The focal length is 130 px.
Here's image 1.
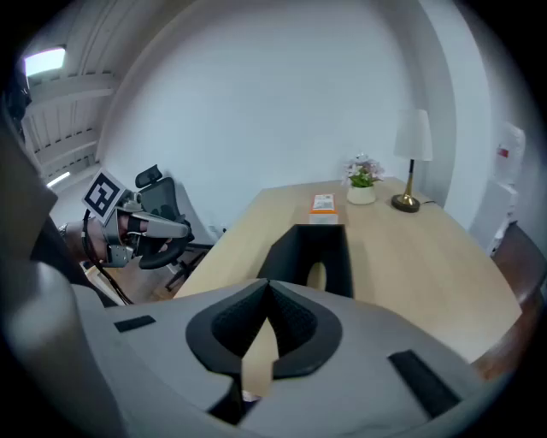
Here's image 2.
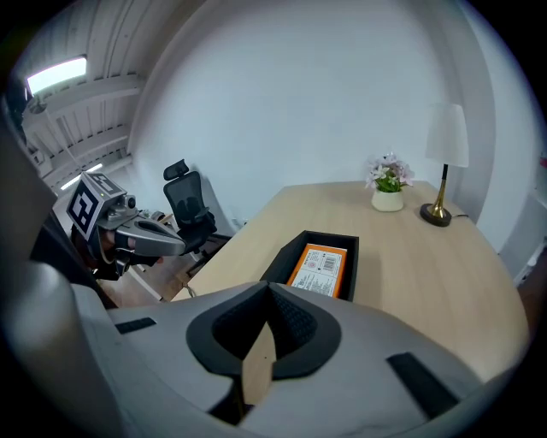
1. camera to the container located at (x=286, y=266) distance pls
0.233 metres
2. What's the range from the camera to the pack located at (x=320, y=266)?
0.218 metres
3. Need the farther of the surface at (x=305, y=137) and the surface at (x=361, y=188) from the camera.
The surface at (x=305, y=137)
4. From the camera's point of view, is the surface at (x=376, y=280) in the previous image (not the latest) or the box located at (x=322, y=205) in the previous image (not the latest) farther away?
The box located at (x=322, y=205) in the previous image (not the latest)
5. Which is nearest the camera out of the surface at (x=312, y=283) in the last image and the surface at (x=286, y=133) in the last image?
The surface at (x=312, y=283) in the last image
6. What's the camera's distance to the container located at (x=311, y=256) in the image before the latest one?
0.327 metres
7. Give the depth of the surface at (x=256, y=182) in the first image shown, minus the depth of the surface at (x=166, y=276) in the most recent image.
-0.482 metres
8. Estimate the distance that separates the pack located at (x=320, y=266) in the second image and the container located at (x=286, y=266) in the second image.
0.063 metres
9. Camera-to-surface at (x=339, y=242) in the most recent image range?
0.255 metres
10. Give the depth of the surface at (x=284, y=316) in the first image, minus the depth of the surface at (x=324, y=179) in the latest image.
-0.721 metres
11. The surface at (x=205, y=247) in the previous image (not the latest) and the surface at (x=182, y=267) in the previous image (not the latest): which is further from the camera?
The surface at (x=205, y=247) in the previous image (not the latest)
